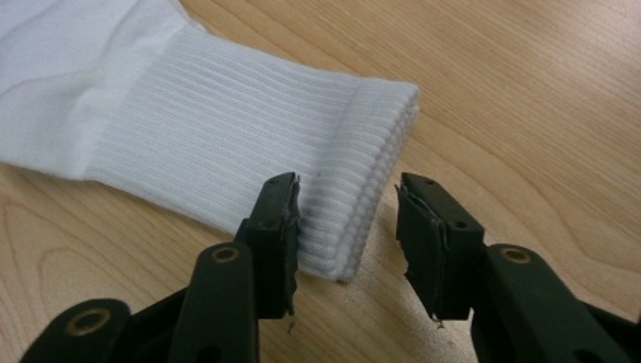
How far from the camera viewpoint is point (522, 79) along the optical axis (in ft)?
0.454

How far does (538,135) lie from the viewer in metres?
0.129

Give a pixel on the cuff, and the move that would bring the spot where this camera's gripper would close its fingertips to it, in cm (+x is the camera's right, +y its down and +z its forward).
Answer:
(340, 227), offset (-0.2, 0.8, -1.2)

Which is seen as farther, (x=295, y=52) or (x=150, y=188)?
(x=295, y=52)

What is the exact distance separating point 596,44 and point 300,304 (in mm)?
167

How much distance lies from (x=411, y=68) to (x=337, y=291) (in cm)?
9.7

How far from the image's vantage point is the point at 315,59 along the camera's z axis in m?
0.145

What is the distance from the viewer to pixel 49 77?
0.129m

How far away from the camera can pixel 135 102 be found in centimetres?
12.7

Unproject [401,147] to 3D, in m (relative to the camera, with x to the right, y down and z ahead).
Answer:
(0.031, -0.013, 0.124)

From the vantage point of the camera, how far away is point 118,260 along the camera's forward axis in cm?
11.6

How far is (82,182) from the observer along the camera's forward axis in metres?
0.127

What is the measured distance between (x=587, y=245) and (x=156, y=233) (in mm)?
153

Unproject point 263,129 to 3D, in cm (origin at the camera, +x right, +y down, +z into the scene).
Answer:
(-2.1, -1.9, 12.1)

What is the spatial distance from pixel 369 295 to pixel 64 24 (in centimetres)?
16.8

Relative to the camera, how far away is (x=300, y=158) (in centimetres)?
11.6

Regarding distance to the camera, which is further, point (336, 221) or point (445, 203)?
point (336, 221)
